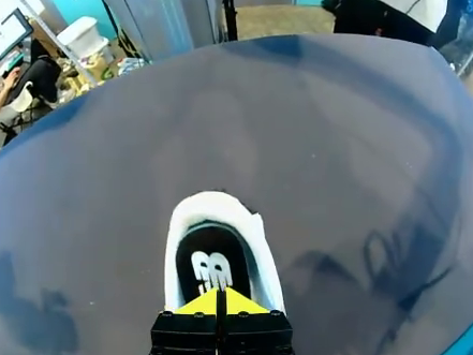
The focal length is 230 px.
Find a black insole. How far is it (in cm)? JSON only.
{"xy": [210, 255], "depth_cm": 17.5}
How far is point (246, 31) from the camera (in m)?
1.45
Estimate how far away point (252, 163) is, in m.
0.28
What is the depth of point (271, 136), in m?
0.29
